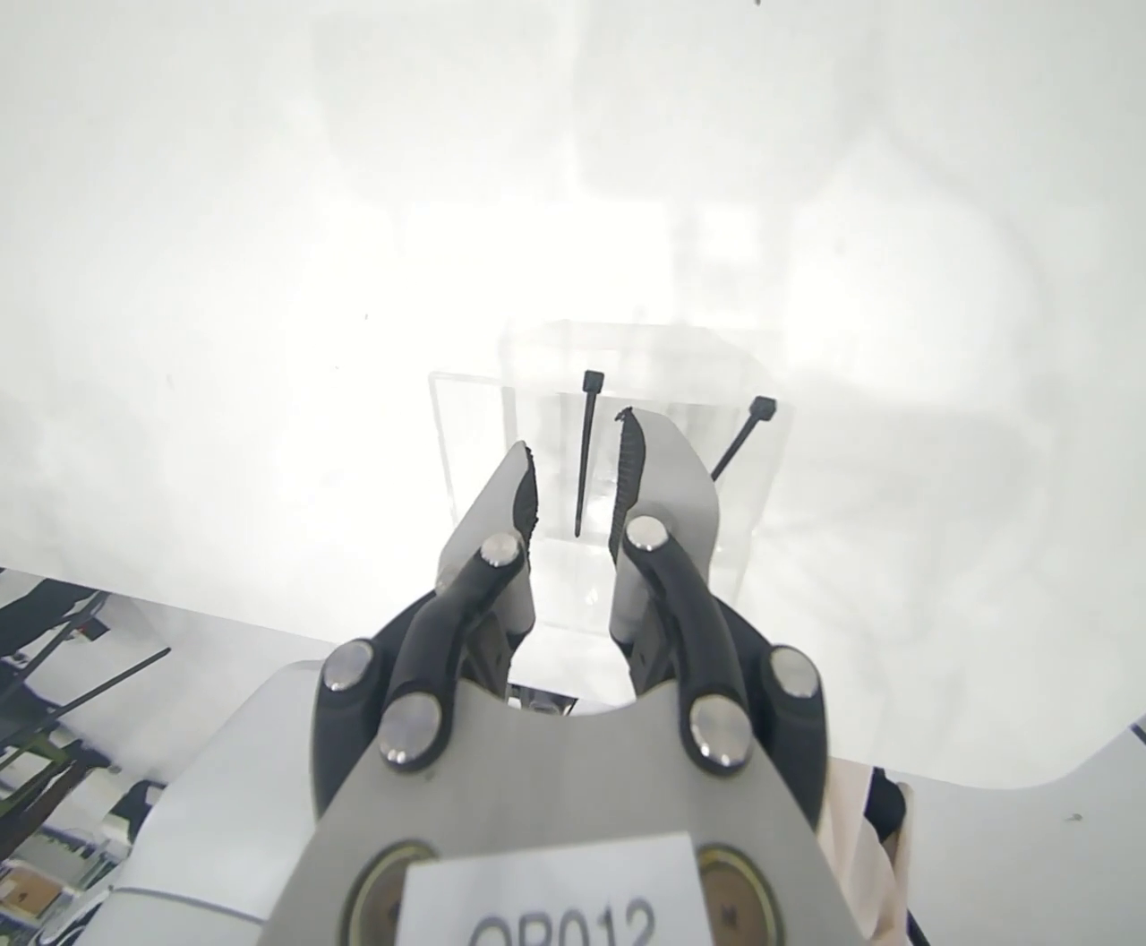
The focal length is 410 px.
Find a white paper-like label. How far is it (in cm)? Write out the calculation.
Location: (614, 891)
Edges: (404, 889), (700, 889)
Apparent size = 700 - 404 = 296 px
True size ≈ 4.2 cm
Depth = focal length · true size / apparent size = 410 · 4.2 / 296 = 5.8 cm
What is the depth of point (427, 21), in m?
0.10
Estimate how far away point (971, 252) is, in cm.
10.6
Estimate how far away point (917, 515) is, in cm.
14.3
